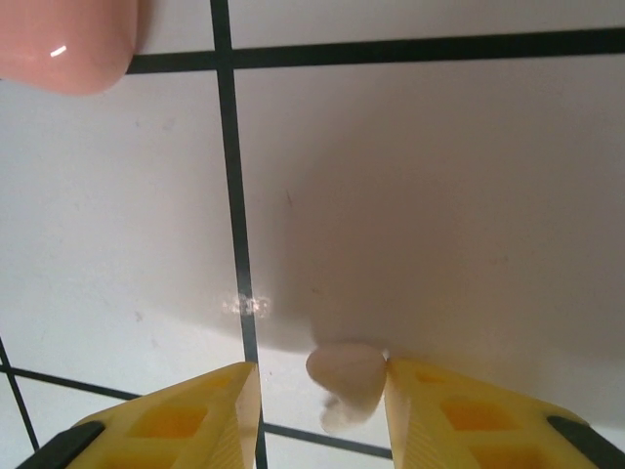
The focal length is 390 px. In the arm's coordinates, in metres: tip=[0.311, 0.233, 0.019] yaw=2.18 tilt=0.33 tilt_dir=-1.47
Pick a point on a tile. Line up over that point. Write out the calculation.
Tile: at (118, 285)
Where the gripper would land: (325, 370)
Offset right in the picture ≈ -0.062 m
Offset up in the picture ≈ 0.016 m
Picture right, in the arm's axes = (cos(yaw), sin(yaw)) = (cos(2.18), sin(2.18)) = (-0.572, 0.820)
Picture up, in the arm's axes = (-sin(yaw), cos(yaw)) = (-0.820, -0.572)
Move = offset right × picture right + offset up × picture up = -0.062 × (-0.572, 0.820) + 0.016 × (-0.820, -0.572) = (0.022, -0.060) m
Goal = tip + move = (0.311, 0.233) + (0.022, -0.060) = (0.333, 0.173) m
Length of the move = √(0.022² + (-0.060)²) = 0.064 m
Lined up before the move (within 0.02 m)? 0.064 ≥ 0.02, so no
